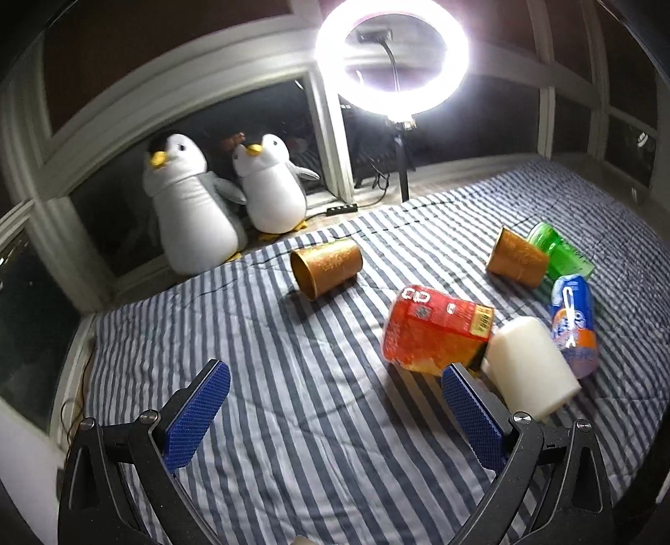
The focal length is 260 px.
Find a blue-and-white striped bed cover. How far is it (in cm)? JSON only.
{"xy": [326, 443], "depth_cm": 22.1}
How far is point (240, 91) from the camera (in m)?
0.384
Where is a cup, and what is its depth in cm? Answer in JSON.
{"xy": [322, 267], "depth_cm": 33.2}
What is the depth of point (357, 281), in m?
0.379
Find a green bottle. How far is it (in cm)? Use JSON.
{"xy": [545, 241], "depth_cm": 29.0}
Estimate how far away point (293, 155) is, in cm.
53.6
